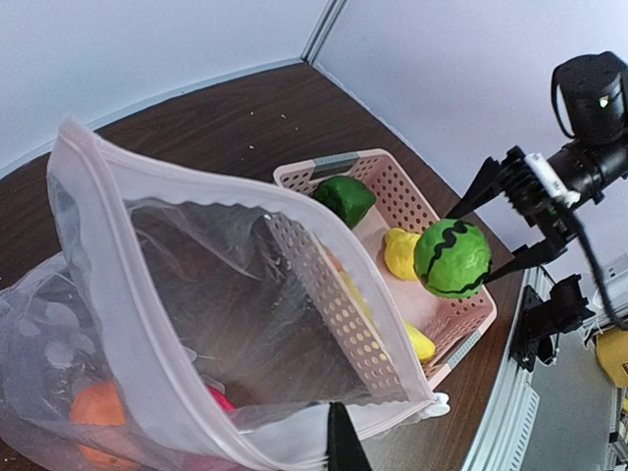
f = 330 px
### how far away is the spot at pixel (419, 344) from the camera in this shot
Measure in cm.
Somewhere near 34.4 centimetres.

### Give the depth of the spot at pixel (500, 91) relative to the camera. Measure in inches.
21.4 inches from the camera.

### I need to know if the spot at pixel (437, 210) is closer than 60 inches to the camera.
yes

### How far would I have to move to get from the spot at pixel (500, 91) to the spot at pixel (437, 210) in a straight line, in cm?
Roughly 28.2 centimetres.

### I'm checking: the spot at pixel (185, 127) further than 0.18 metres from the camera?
yes

